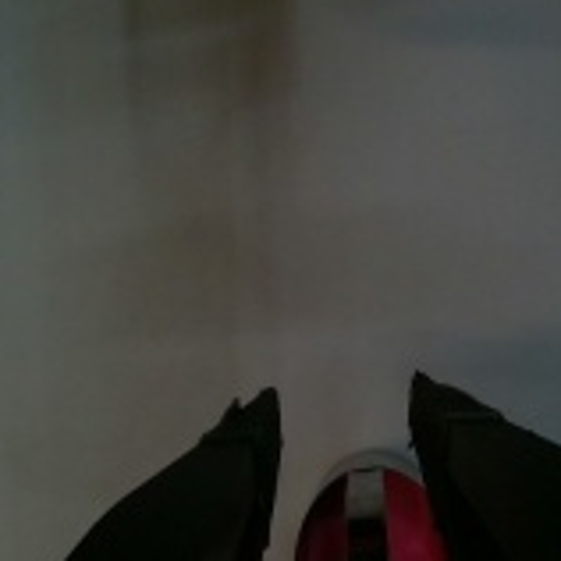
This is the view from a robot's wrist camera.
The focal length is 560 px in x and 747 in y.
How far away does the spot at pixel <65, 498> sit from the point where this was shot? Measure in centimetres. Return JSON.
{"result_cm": 23.5}
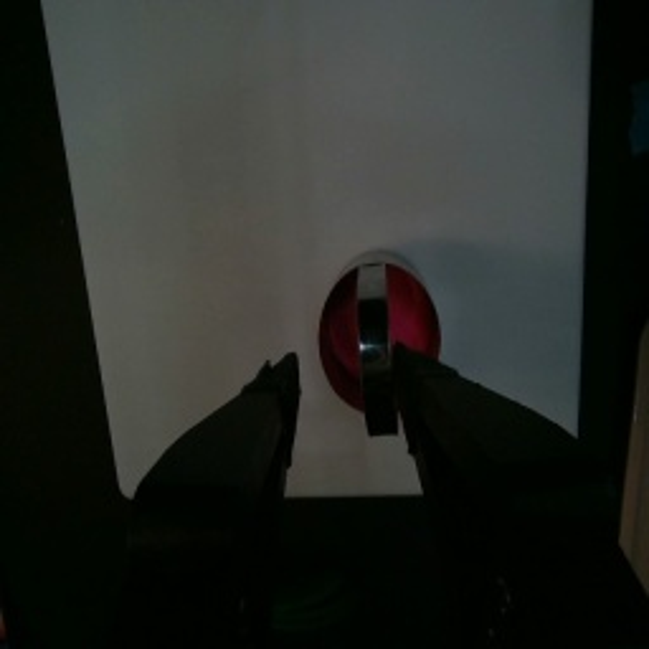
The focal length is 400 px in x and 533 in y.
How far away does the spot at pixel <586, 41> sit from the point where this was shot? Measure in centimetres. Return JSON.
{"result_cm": 17.8}
